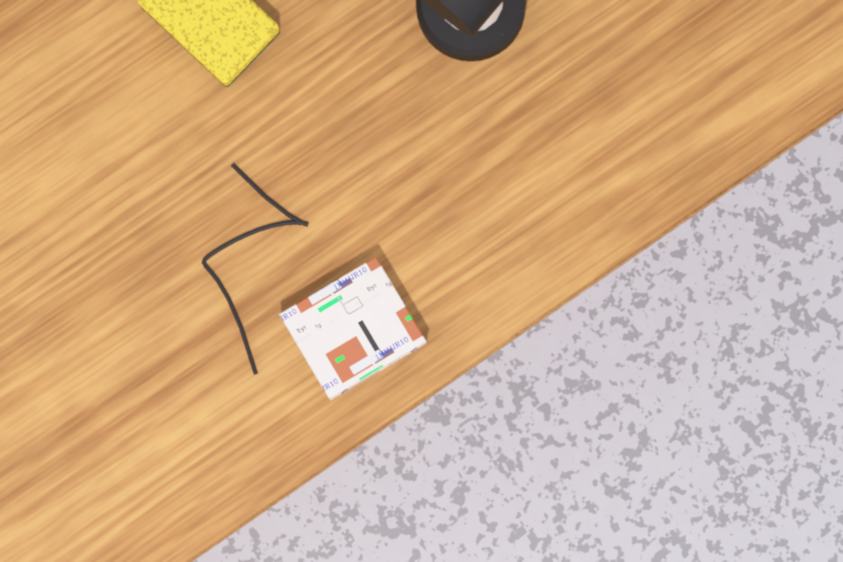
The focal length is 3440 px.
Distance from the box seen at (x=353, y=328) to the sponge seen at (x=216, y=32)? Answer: ~24 cm
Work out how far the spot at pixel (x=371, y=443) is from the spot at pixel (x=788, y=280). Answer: ~43 cm
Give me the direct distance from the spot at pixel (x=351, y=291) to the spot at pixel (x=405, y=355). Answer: ~6 cm
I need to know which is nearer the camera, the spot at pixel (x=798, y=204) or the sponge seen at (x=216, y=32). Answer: The sponge seen at (x=216, y=32)
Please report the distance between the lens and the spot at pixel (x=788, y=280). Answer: ~330 cm
